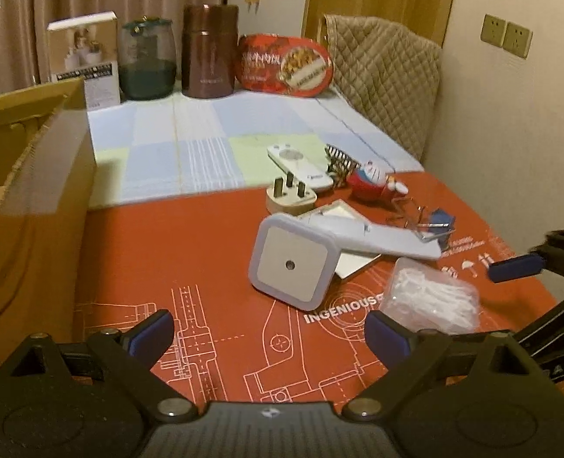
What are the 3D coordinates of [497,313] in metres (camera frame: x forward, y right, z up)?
(0.270, 0.222, -0.085)

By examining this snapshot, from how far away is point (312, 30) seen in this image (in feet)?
2.28

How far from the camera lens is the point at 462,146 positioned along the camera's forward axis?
0.90 metres

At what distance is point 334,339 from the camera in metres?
0.24

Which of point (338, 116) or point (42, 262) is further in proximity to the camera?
point (338, 116)

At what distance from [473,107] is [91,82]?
1.01 m

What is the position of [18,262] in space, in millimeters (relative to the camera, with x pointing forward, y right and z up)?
(132, -142, -17)

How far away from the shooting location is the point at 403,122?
0.89m

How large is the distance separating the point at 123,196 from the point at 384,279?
29.7cm

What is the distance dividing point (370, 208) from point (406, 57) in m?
0.64

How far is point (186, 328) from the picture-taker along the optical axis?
231 mm

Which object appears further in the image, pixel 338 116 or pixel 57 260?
pixel 338 116

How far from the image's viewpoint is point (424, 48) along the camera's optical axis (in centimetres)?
76.5

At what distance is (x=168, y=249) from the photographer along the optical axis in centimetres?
29.1

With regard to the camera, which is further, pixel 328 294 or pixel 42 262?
pixel 328 294

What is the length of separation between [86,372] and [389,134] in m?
0.96

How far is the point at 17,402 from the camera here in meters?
0.05

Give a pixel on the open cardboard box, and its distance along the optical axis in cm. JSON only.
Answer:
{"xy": [18, 203], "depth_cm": 13.9}

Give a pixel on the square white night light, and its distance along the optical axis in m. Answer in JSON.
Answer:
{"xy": [293, 266], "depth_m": 0.246}
